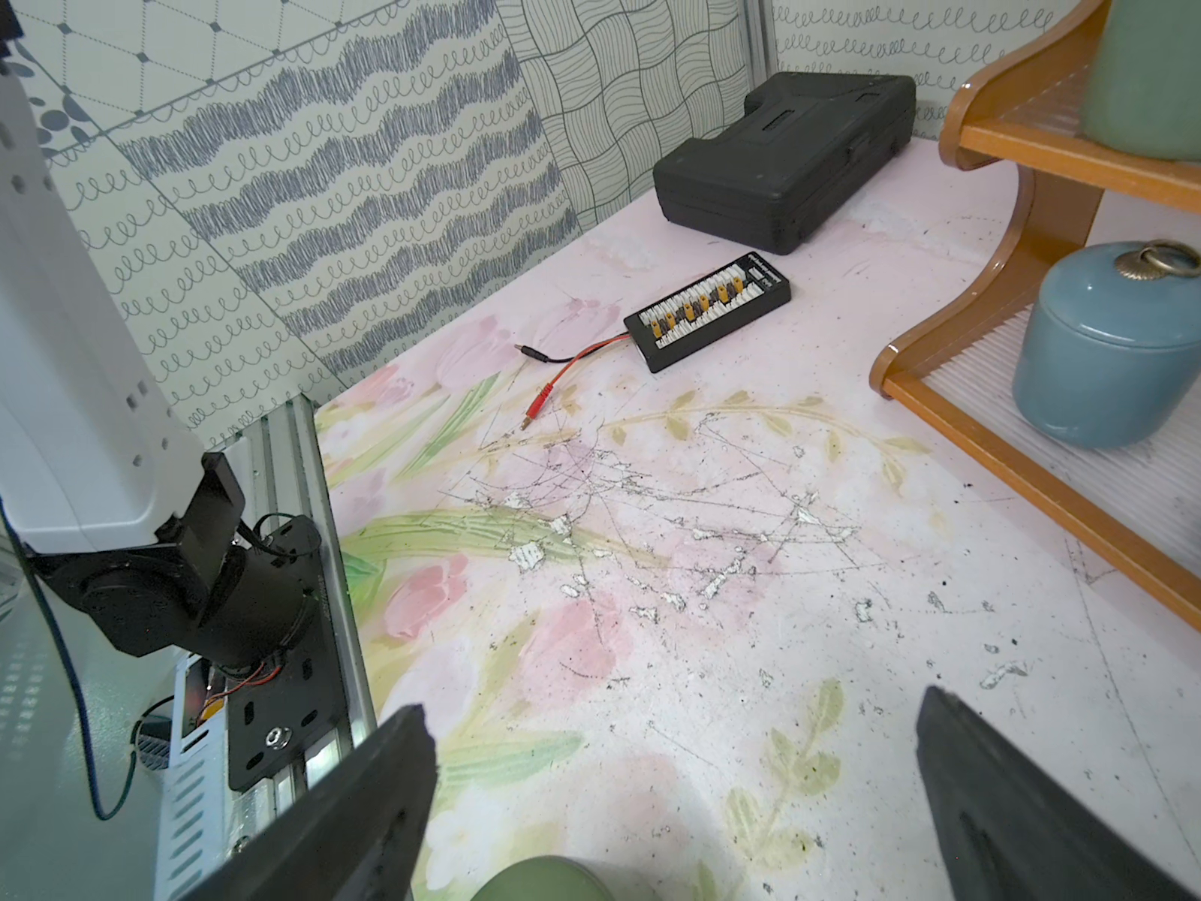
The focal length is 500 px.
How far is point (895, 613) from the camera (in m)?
0.275
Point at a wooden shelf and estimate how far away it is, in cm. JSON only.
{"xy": [1041, 226], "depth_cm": 32.5}
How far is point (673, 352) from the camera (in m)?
0.439
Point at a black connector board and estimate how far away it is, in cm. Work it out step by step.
Pixel: (707, 312)
Edge pixels: (637, 347), (778, 272)
Span in the image = √((778 − 637)² + (347 − 272)²) = 160 px
Physical span ≈ 14.1 cm
Depth = focal length × physical span / span in the image = 500 × 14.1 / 160 = 44.1 cm
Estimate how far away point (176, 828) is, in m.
0.303
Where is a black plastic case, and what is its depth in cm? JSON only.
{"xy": [784, 179], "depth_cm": 45.9}
